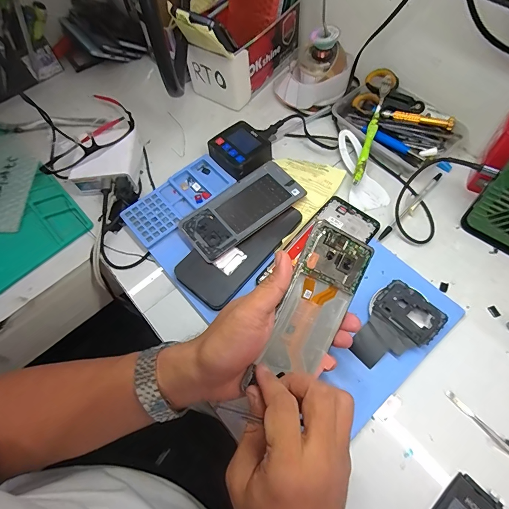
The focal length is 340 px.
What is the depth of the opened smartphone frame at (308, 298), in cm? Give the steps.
Opposite edges: (341, 229), (276, 374)
True size across the line of sight: about 14.4 cm
Apparent size = sqrt((341 - 276)^2 + (374 - 229)^2) = 159 px
Distance = focal length * true size / apparent size = 340 * 14.4 / 159 = 30.8 cm
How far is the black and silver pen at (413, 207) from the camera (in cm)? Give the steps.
Opposite edges: (436, 174), (382, 241)
True size across the line of sight: about 11.4 cm
Apparent size = sqrt((436 - 382)^2 + (241 - 174)^2) = 86 px
Distance = focal length * true size / apparent size = 340 * 11.4 / 86 = 45.1 cm
